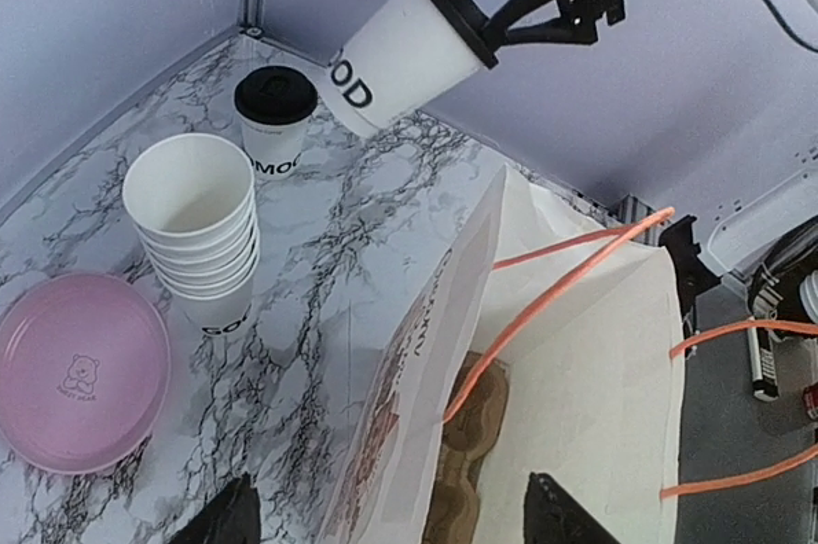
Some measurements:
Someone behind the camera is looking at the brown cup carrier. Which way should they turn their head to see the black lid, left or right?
left
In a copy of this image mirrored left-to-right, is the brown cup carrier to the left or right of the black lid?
left
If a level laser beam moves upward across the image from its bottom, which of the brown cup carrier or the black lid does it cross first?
the brown cup carrier
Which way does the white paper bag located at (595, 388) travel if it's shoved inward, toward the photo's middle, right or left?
left
